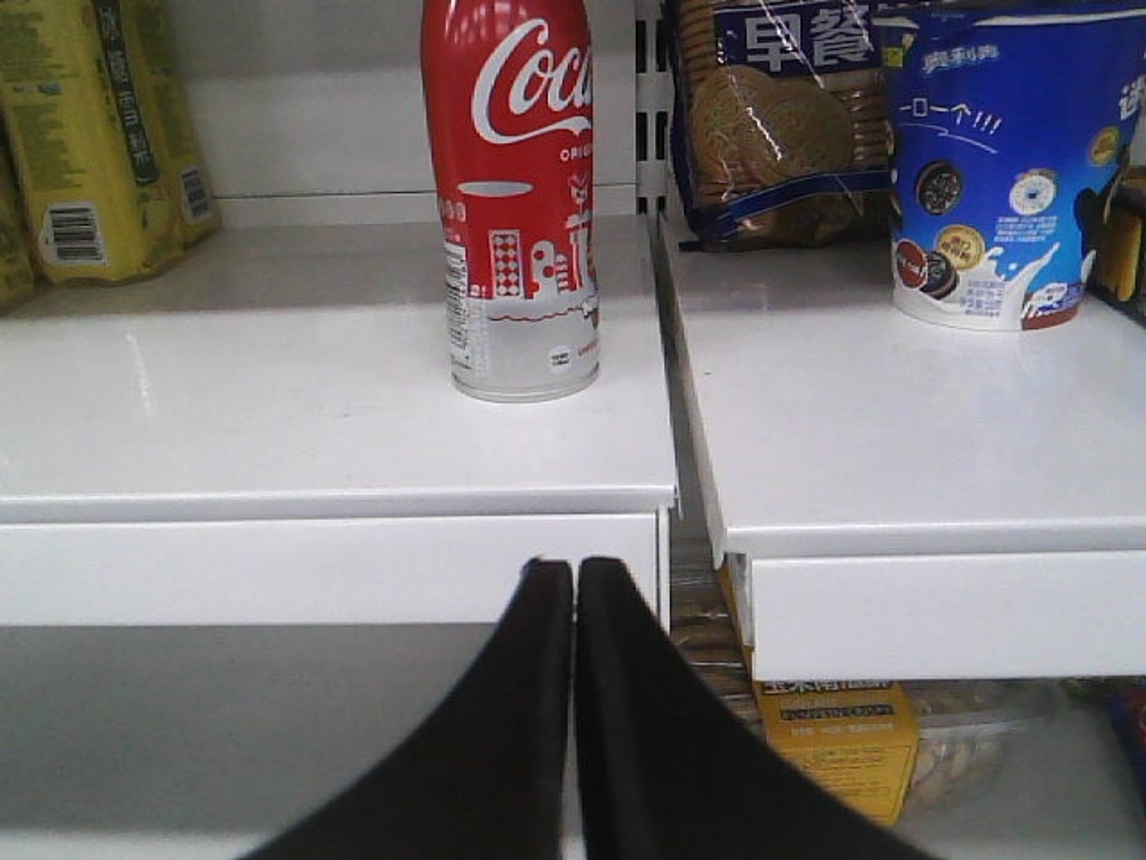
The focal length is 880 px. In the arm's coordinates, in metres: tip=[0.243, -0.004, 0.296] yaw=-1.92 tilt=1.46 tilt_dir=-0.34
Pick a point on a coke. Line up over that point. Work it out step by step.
Coke: pixel (507, 63)
Spot straight below the gripper: (586, 834)
Offset right in the picture ≈ -0.015 m
Offset up in the picture ≈ 0.168 m
Picture right, in the arm's axes = (cos(yaw), sin(yaw)) = (cos(-1.92), sin(-1.92)) = (-0.342, -0.940)
Picture up, in the arm's axes = (-sin(yaw), cos(yaw)) = (0.940, -0.342)
Move = offset right × picture right + offset up × picture up = -0.015 × (-0.342, -0.940) + 0.168 × (0.940, -0.342) = (0.163, -0.043) m
Goal = tip + move = (0.243, -0.004) + (0.163, -0.043) = (0.406, -0.047) m
Distance to move = √(0.163² + (-0.043)²) = 0.169 m
Lined up to begin with (within 0.02 m)? 0.169 ≥ 0.02, so no
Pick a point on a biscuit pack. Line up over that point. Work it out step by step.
Biscuit pack: pixel (781, 103)
Spot straight below the gripper: (586, 834)
Offset right in the picture ≈ 0.098 m
Offset up in the picture ≈ 0.338 m
Picture right, in the arm's axes = (cos(yaw), sin(yaw)) = (cos(-1.92), sin(-1.92)) = (-0.342, -0.940)
Picture up, in the arm's axes = (-sin(yaw), cos(yaw)) = (0.940, -0.342)
Move = offset right × picture right + offset up × picture up = 0.098 × (-0.342, -0.940) + 0.338 × (0.940, -0.342) = (0.284, -0.208) m
Goal = tip + move = (0.243, -0.004) + (0.284, -0.208) = (0.527, -0.212) m
Distance to move = √(0.284² + (-0.208)²) = 0.352 m
Lined up to begin with (within 0.02 m)? 0.352 ≥ 0.02, so no
